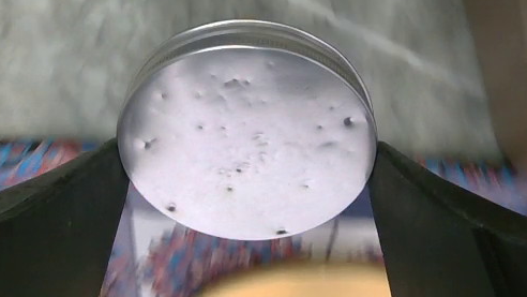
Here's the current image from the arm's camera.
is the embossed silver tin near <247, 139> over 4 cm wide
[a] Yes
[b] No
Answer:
[a] Yes
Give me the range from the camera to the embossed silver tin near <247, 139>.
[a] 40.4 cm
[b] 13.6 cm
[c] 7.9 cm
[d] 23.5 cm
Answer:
[b] 13.6 cm
